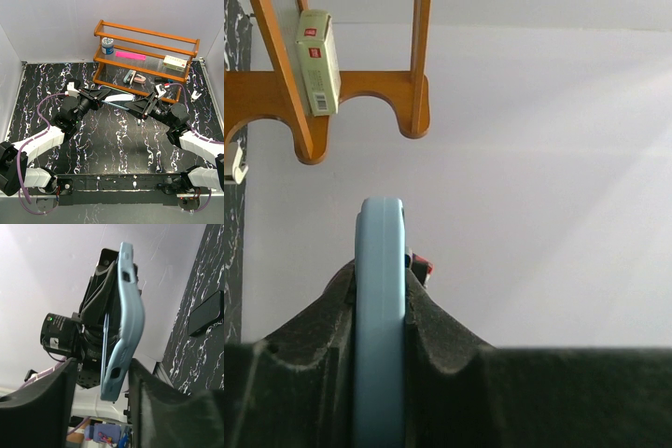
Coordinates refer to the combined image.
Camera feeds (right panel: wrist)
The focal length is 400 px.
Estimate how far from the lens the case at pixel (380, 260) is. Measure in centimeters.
about 10.4 centimeters
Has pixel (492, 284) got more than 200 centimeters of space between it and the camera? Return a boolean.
false
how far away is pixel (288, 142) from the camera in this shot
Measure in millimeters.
about 725 millimeters
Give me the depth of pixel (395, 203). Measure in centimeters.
about 11.5 centimeters
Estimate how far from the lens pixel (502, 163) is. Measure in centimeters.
about 76.5 centimeters
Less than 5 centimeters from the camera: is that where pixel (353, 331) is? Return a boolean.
false
